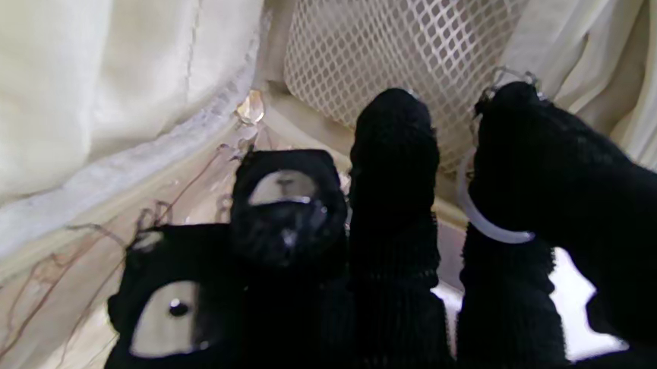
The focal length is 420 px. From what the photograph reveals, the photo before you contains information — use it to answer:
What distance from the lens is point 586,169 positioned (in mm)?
67

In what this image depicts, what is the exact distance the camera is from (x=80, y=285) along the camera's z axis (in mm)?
157

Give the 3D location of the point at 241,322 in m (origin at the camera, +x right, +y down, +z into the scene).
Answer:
(-0.014, 0.022, 0.070)

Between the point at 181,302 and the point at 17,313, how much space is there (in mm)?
103

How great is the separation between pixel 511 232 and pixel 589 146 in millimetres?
37

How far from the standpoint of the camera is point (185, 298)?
7.1cm

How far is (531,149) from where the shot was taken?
0.078 meters

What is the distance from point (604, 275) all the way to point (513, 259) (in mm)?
41

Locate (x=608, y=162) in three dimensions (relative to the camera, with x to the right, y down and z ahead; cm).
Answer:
(4.7, -0.4, 6.6)

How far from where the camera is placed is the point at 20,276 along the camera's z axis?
13.2 centimetres

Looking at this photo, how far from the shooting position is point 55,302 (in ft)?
0.499

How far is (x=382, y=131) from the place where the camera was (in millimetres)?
92

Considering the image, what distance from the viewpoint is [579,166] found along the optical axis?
2.68 inches

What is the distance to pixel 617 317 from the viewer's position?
5.9 centimetres

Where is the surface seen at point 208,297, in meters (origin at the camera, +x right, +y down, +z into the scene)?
(-0.020, 0.019, 0.072)
